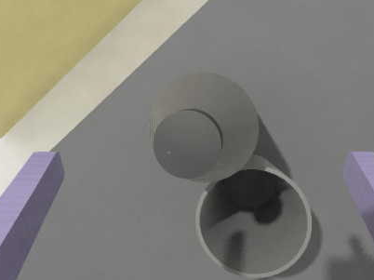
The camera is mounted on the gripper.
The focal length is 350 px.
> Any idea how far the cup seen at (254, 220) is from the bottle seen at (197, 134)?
8.5 in
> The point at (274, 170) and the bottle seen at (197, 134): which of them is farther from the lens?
The point at (274, 170)
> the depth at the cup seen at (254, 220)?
13.5 in
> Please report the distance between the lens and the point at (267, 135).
14.2 in
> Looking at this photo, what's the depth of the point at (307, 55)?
13.5 in
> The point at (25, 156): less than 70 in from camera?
Yes
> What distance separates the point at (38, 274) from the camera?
16.7 in
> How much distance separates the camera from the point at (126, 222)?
15.7 in
